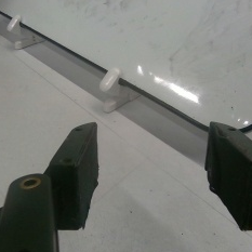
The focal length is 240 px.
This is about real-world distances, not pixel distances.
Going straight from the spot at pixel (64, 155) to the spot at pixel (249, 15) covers 6.3 inches.
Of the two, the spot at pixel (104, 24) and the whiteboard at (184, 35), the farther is the spot at pixel (104, 24).
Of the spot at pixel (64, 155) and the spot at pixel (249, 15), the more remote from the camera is the spot at pixel (249, 15).
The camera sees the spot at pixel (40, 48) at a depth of 11.8 inches.
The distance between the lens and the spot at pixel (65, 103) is 8.9 inches.
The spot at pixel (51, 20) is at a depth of 10.1 inches.
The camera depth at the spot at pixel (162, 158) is 7.1 inches.
